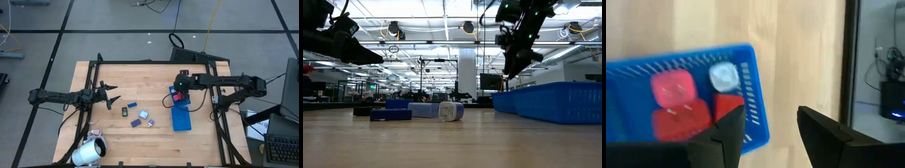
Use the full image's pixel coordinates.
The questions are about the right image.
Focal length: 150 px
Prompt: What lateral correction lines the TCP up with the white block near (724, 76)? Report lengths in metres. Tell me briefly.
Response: Should be 0.045 meters to the left.

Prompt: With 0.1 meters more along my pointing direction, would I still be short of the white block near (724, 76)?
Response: no

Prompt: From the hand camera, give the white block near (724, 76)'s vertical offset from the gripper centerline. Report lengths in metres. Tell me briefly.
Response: 0.006 meters up in the tool frame.

